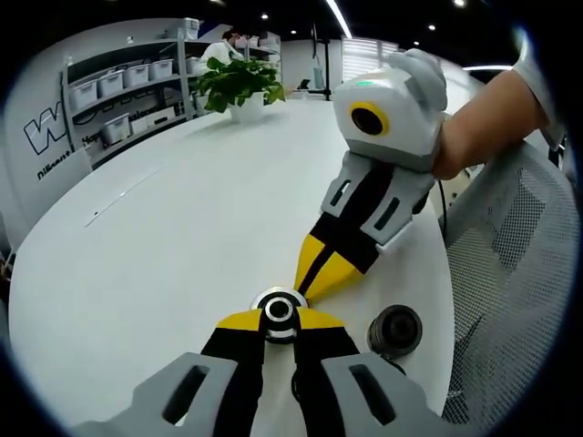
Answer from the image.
Question: Tell me the distance from the viewpoint to pixel x=295, y=201.
Answer: Roughly 25.8 cm

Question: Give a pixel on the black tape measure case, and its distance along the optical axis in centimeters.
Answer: Not in frame

Question: What's the z-distance of the potted plant from the camera?
Answer: Roughly 56.3 cm

